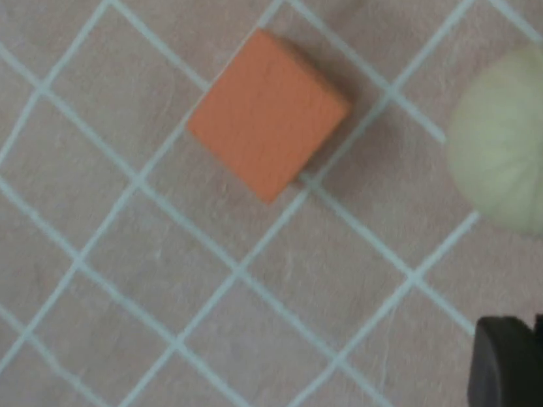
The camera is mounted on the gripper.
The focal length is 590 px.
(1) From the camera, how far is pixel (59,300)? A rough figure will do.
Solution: 9 inches
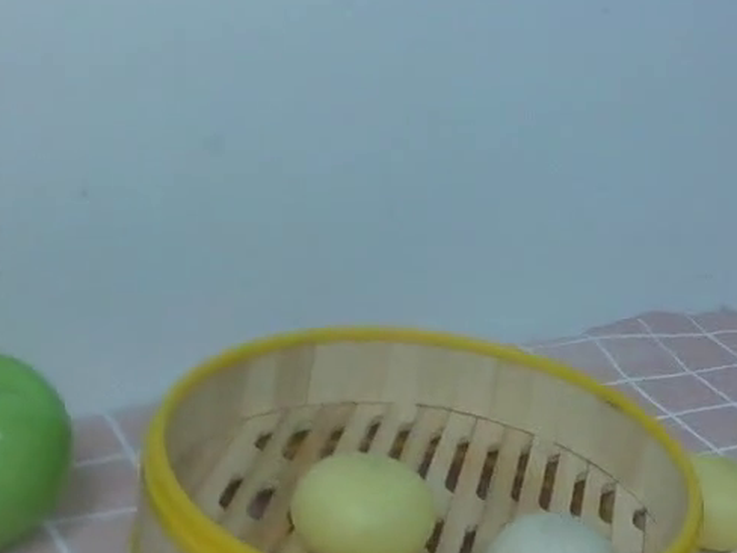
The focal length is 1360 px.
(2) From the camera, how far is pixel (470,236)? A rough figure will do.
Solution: 28 inches
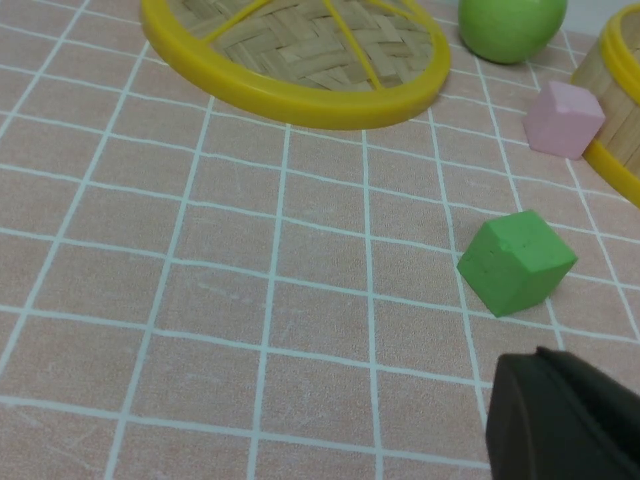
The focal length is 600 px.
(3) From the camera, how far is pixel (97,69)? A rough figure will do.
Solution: 13 inches
